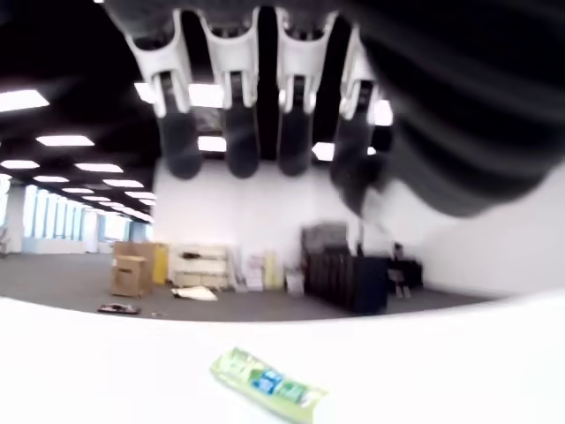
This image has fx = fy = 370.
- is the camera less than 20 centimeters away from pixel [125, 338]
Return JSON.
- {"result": false}
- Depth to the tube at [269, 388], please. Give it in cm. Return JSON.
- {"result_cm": 20.8}
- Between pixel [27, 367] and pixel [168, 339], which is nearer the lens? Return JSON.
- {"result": "pixel [27, 367]"}
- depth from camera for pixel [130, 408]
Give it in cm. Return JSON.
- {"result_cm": 19.3}
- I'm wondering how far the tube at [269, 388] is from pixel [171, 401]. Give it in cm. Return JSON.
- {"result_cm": 7.0}
